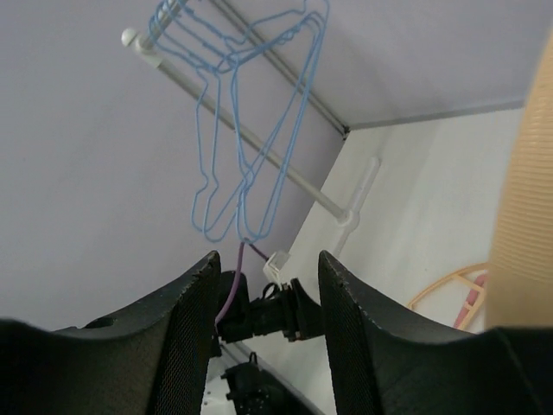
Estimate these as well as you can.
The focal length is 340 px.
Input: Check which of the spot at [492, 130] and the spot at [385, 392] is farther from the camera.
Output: the spot at [492, 130]
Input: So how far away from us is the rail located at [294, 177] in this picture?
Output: 726 mm
